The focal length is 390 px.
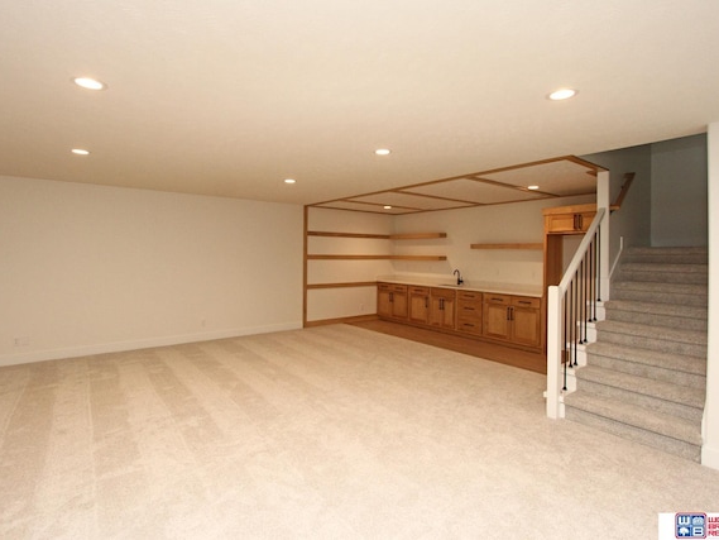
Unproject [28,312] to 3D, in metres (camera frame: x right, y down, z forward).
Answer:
(-4.44, 0.58, 5.18)

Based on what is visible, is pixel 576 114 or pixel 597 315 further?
pixel 597 315

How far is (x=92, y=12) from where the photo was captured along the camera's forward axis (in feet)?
5.19

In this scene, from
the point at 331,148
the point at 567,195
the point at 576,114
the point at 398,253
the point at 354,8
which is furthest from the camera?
the point at 398,253

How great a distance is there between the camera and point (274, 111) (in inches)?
106

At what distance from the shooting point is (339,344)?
20.6 ft

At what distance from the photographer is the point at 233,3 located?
152 cm

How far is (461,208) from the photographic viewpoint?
7.67 metres

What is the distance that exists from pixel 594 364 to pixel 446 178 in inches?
104

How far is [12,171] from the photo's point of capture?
4.69 meters

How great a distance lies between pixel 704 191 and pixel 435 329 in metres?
4.43

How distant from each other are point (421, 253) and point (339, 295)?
2034 mm

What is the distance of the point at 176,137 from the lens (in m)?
3.28

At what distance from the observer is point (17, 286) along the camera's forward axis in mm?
5105

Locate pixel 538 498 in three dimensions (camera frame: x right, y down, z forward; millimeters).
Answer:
(1088, 1387, 2361)

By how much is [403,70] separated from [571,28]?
79cm

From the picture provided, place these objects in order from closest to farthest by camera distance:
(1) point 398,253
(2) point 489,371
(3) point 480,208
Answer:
(2) point 489,371
(3) point 480,208
(1) point 398,253

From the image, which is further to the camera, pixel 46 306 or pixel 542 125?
pixel 46 306

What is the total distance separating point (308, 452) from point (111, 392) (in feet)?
8.30

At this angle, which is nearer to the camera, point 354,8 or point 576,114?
point 354,8

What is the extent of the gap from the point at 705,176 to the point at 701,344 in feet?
8.84

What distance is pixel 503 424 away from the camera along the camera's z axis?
3405 mm

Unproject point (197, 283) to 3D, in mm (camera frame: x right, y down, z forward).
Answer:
(-2712, 232, 6494)
